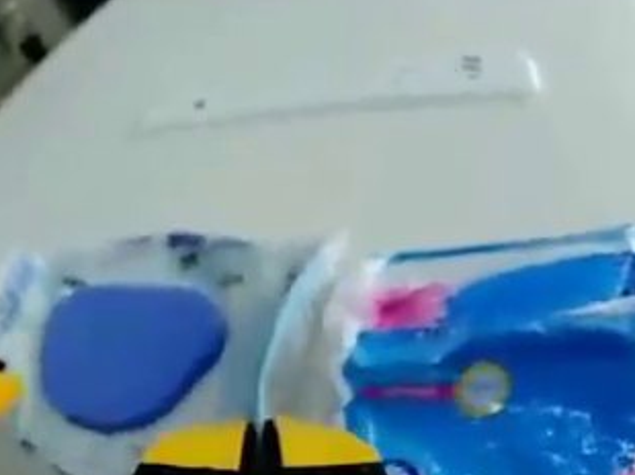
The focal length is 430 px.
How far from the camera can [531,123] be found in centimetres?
20.6

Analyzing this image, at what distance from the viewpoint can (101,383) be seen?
16.7cm

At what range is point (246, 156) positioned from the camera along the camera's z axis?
0.25m

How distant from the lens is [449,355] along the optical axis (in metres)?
0.12

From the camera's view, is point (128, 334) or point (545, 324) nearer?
point (545, 324)

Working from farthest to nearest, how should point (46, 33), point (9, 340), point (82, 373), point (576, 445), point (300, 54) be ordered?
1. point (46, 33)
2. point (300, 54)
3. point (9, 340)
4. point (82, 373)
5. point (576, 445)

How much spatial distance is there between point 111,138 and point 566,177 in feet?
1.08

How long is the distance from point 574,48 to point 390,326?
0.23 m

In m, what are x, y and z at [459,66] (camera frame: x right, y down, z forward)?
(0.093, -0.106, 0.251)

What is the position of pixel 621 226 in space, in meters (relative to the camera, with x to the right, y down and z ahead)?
(0.133, -0.003, 0.155)

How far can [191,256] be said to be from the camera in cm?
20.4

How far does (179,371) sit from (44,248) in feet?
0.57

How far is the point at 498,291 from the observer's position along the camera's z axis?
0.472 ft

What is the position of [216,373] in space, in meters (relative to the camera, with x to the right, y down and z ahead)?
(-0.039, 0.054, 0.162)

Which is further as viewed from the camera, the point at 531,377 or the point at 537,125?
the point at 537,125

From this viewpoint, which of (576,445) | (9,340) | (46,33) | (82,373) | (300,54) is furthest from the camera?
(46,33)

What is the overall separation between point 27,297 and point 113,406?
0.348ft

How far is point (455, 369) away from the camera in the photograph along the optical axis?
0.13 metres

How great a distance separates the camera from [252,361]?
161 millimetres

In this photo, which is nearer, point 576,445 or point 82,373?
point 576,445

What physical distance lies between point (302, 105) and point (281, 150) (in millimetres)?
43

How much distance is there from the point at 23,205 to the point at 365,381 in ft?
1.10

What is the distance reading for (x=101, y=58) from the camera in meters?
0.50
